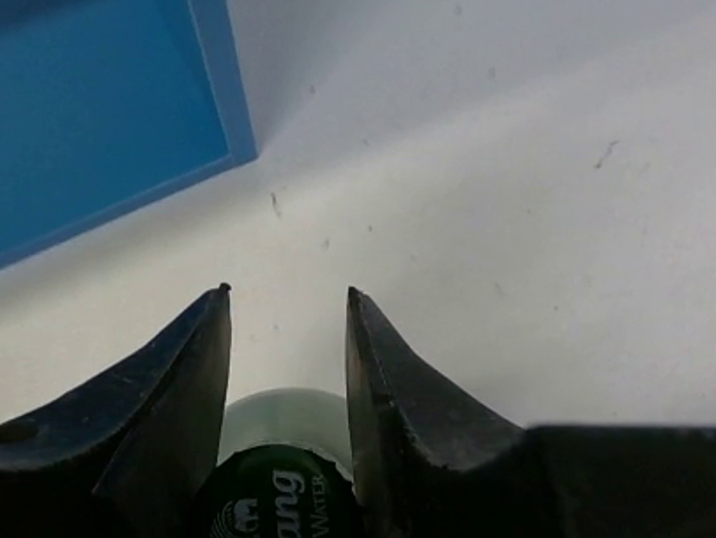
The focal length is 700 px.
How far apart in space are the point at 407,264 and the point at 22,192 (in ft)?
0.55

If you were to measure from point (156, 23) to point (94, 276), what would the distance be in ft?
0.41

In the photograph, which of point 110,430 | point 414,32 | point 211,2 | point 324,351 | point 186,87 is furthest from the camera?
point 414,32

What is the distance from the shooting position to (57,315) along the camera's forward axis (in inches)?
11.05

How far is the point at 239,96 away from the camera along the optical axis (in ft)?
0.85

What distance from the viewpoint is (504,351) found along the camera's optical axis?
0.935ft

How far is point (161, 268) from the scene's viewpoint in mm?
290

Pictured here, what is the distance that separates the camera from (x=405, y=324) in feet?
0.94

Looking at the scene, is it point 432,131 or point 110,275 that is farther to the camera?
point 432,131

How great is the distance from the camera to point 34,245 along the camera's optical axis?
0.932 feet

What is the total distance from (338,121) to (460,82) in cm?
6.1

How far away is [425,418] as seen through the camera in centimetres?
8.3

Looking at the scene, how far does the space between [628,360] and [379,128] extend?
14.3 cm

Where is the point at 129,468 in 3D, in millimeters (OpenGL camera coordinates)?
(-23, -20, -69)

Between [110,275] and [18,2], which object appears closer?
[110,275]

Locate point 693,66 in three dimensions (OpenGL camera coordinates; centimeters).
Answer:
(15.9, 9.6, -33.3)

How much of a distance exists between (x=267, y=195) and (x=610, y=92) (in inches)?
6.57

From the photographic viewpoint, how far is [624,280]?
29.7 cm

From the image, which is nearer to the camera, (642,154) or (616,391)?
(616,391)

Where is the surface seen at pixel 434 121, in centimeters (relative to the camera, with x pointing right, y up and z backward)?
(3.4, 6.8, -31.8)

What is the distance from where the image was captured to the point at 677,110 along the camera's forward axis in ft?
1.07

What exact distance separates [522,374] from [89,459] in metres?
0.24

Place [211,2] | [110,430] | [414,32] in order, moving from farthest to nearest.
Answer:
[414,32] > [211,2] > [110,430]
